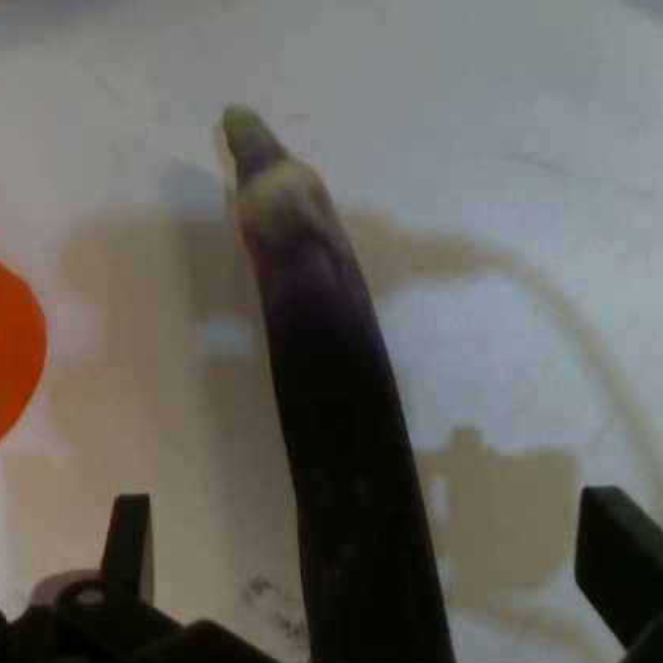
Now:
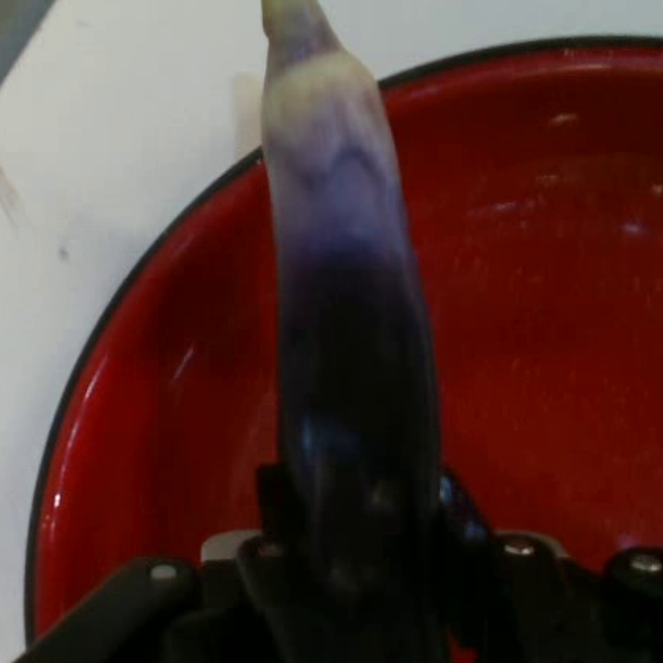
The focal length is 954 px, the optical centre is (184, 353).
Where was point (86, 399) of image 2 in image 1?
out of view
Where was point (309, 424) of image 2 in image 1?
moved
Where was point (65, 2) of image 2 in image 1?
out of view
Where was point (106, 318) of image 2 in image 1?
out of view
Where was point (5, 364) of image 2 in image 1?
out of view
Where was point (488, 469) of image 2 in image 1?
out of view
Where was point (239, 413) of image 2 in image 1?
out of view
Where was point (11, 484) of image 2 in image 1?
out of view
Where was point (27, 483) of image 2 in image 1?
out of view
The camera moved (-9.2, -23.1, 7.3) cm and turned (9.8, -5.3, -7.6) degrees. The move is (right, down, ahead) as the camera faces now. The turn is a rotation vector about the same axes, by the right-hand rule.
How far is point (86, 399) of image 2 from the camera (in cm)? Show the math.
Same point in image 1: out of view, so can't triangulate
Depth by eye ≈ 24.6 cm
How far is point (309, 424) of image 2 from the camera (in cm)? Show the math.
Same point in image 1: it moved, so can't triangulate
Depth by eye ≈ 15.5 cm
